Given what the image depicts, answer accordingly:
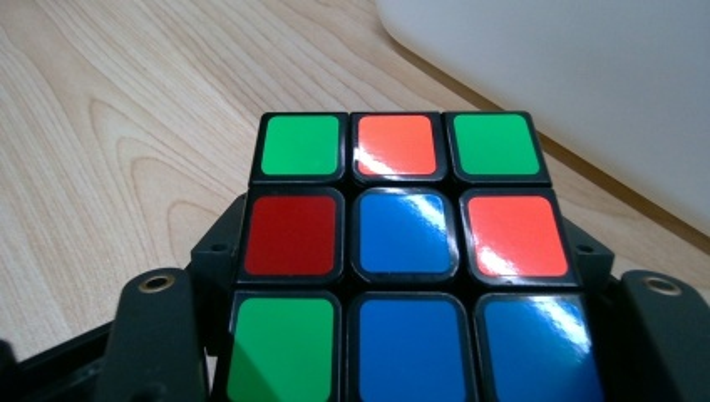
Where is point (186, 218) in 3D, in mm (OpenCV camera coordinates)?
(-62, 7, 134)

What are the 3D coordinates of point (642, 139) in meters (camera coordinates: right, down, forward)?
(0.090, -0.019, 0.113)

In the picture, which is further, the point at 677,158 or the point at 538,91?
the point at 538,91

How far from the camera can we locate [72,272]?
0.123 metres

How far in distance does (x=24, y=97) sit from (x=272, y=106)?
0.379 feet

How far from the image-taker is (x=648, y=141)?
0.112 meters

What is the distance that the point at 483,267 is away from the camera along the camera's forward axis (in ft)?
0.208

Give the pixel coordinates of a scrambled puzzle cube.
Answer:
[402, 252]

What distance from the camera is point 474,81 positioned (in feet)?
0.499

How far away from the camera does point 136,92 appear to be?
16.9cm

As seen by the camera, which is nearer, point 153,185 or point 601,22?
point 601,22

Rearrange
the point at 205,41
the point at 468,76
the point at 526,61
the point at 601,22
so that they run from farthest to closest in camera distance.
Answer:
the point at 205,41
the point at 468,76
the point at 526,61
the point at 601,22

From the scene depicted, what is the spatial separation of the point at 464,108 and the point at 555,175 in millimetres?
48

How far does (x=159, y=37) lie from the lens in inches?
7.49

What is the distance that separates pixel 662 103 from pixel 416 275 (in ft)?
0.314

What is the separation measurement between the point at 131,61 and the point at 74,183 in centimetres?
7.4

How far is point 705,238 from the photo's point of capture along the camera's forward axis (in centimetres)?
13.0

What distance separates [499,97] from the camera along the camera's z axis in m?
0.148
